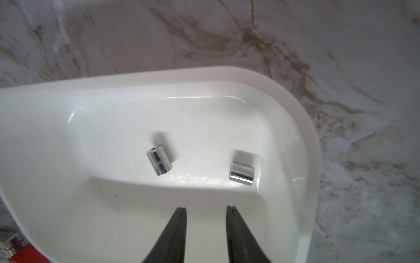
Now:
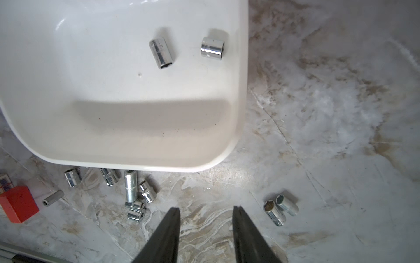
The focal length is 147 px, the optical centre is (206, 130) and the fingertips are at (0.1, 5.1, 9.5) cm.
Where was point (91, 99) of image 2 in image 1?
[107, 178]
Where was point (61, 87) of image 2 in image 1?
[75, 169]
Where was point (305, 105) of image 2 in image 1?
[350, 205]
